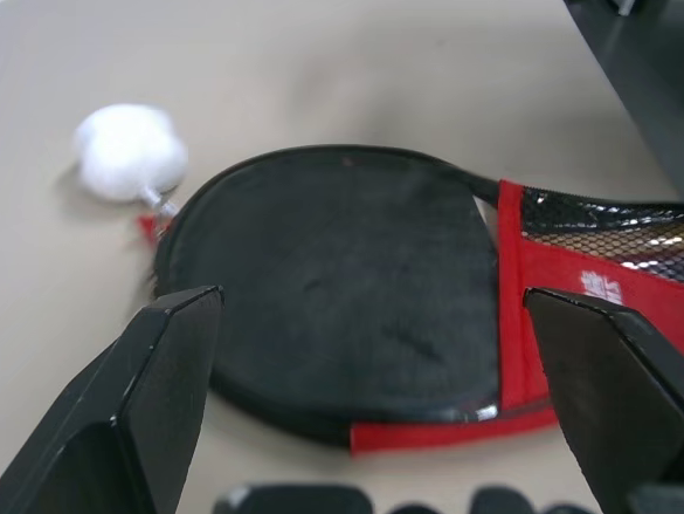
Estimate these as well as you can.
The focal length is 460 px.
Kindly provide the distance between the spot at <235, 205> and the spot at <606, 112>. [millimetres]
The 3D distance between the spot at <235, 205> and the spot at <606, 112> comes to 274 millimeters.
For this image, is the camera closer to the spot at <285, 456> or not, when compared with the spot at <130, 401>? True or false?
False
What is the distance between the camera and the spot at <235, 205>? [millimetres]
Seen from the camera, the spot at <235, 205> lies at a depth of 237 millimeters.
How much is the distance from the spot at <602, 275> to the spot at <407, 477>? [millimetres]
From the spot at <602, 275> to the spot at <407, 477> it is 122 millimeters.
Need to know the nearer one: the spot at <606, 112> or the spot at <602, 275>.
In the depth comparison of the spot at <606, 112> and the spot at <602, 275>, the closer one is the spot at <602, 275>.
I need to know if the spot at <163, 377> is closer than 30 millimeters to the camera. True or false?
False
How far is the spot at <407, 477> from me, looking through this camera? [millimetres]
The image puts the spot at <407, 477> at a depth of 163 millimeters.
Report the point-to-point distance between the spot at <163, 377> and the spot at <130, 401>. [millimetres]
The actual distance between the spot at <163, 377> and the spot at <130, 401> is close to 9 millimeters.
